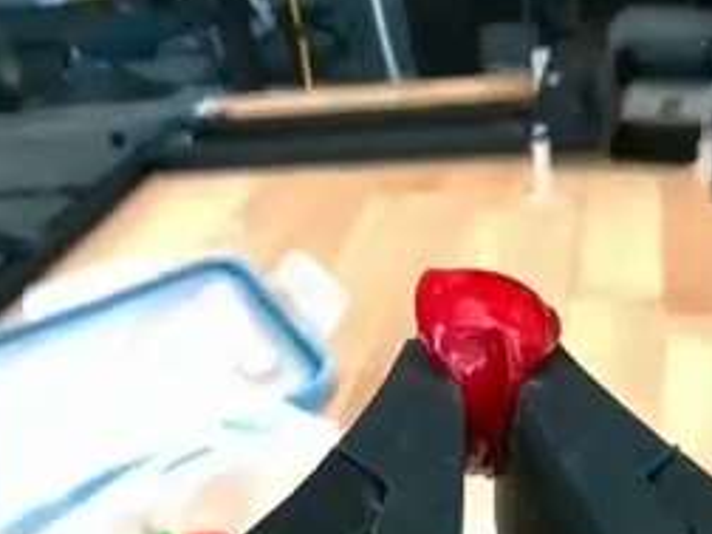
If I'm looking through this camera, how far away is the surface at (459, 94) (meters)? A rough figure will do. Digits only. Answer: 0.72
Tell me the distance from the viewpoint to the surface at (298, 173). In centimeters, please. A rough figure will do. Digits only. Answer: 67
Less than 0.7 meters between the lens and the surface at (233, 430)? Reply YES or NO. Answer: YES.
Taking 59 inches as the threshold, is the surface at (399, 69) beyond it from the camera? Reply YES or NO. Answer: NO.
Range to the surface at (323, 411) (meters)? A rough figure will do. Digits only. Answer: 0.42
